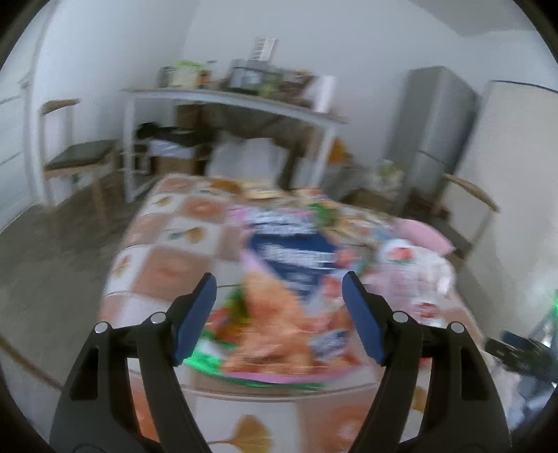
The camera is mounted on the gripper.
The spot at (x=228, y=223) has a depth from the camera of 397 millimetres.
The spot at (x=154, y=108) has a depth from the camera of 1329 millimetres.
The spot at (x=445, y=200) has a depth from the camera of 1531 millimetres.
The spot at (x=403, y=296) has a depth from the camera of 233 millimetres.
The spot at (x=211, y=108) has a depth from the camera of 1863 millimetres.
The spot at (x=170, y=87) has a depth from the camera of 809 millimetres.
